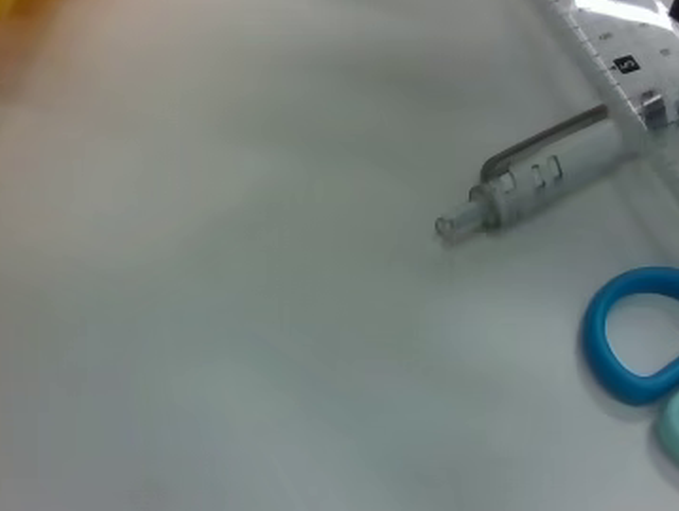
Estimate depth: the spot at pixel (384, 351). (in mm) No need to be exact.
Approximately 253 mm.
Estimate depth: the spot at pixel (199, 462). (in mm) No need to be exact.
Approximately 235 mm.
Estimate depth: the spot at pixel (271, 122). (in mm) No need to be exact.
Approximately 280 mm.
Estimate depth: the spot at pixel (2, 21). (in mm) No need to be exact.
Approximately 286 mm.
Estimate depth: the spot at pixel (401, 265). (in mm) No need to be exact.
Approximately 265 mm.
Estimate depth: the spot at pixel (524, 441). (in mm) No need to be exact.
Approximately 247 mm.
